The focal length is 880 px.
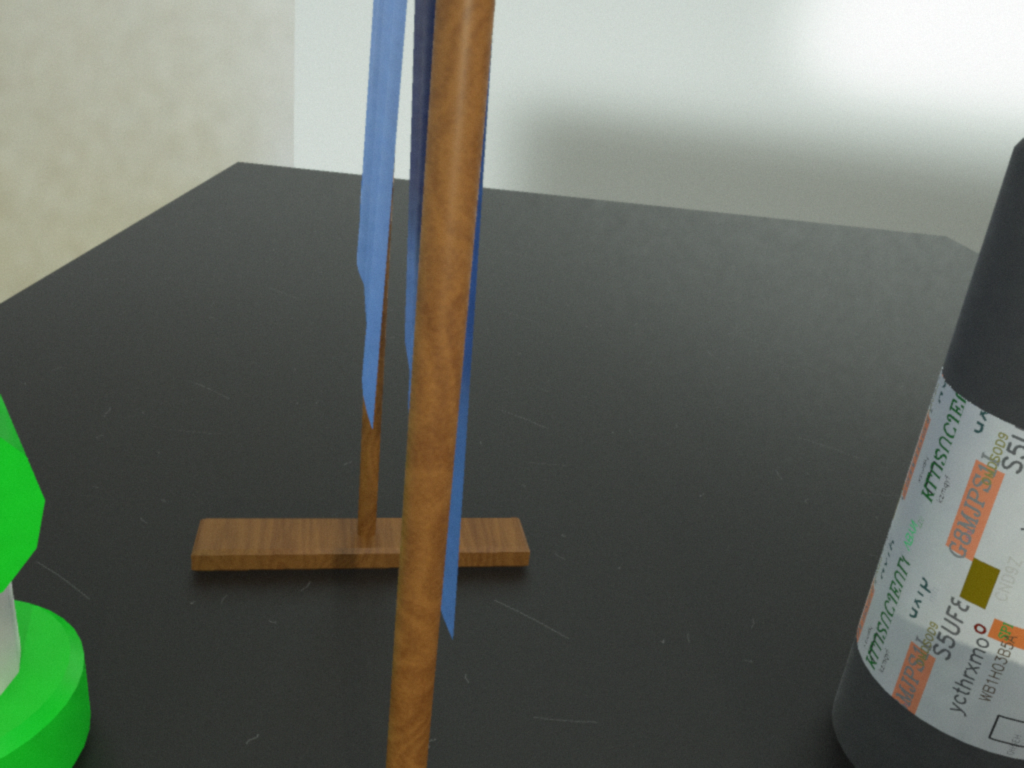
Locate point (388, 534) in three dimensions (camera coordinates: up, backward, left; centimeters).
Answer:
(-7.4, -43.5, 6.1)

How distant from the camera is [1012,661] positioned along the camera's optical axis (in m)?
0.29

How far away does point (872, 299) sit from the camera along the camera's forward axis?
38.29 inches

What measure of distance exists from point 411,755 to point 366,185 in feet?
0.52

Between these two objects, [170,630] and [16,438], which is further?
[170,630]

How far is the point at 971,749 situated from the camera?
12.06 inches

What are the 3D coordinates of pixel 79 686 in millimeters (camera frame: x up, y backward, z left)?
(-104, -302, 148)

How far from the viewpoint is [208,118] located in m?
3.88

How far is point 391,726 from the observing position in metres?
0.18

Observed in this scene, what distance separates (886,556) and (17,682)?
31.0 centimetres

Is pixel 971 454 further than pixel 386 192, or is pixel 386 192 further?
pixel 971 454

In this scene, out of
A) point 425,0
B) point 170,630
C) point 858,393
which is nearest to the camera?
point 425,0

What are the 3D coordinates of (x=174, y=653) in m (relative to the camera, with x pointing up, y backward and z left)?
(-0.110, -0.362, 0.138)

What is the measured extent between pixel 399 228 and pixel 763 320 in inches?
17.14

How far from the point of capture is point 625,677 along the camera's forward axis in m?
0.38

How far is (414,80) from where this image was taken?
32.4cm

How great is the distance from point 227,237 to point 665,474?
0.59m

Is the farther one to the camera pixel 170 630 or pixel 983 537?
pixel 170 630

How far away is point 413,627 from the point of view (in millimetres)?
173

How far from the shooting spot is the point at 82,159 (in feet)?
10.35

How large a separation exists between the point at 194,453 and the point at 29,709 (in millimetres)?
239

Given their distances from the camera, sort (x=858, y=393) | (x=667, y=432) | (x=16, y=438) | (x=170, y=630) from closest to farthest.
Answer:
(x=16, y=438) < (x=170, y=630) < (x=667, y=432) < (x=858, y=393)

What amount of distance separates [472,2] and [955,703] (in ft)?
0.95
